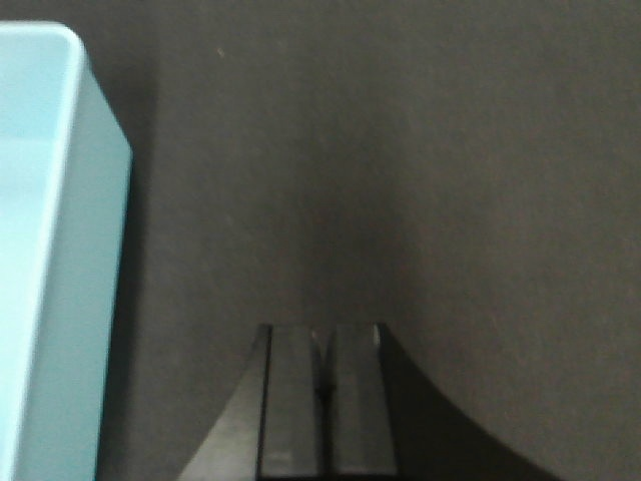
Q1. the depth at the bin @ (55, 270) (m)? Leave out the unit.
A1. 0.210

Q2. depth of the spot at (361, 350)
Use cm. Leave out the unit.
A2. 9.5

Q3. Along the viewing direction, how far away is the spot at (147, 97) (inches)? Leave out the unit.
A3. 12.9

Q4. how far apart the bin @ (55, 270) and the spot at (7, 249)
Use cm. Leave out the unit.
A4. 11.9

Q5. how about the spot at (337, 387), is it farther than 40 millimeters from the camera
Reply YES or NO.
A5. YES

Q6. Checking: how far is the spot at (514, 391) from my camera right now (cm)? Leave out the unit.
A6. 28.3

